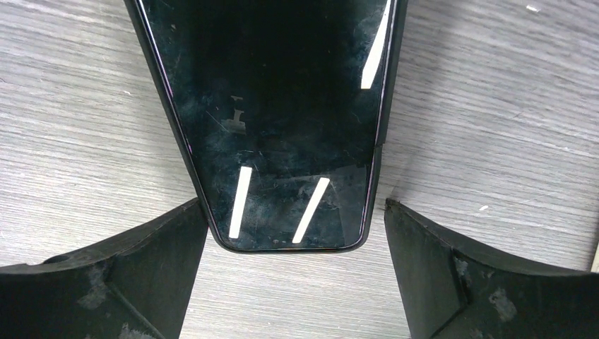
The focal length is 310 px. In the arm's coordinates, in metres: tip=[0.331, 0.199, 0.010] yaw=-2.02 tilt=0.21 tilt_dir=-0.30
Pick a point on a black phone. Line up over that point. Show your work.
Black phone: at (273, 70)
Going straight down, the gripper lands at: (294, 204)
Gap right in the picture ≈ -0.006 m
Gap up in the picture ≈ 0.073 m
Picture right, in the arm's axes = (cos(yaw), sin(yaw)) = (cos(-2.02), sin(-2.02)) = (-0.434, -0.901)
Picture up, in the arm's axes = (-sin(yaw), cos(yaw)) = (0.901, -0.434)
Move = gap right · picture right + gap up · picture up = -0.006 · (-0.434, -0.901) + 0.073 · (0.901, -0.434) = (0.068, -0.026) m
Target = tip + move = (0.331, 0.199) + (0.068, -0.026) = (0.399, 0.173) m
Length of the move = √(0.068² + (-0.026)²) = 0.073 m
Lined up before moving (within 0.02 m)? 0.073 ≥ 0.02, so no
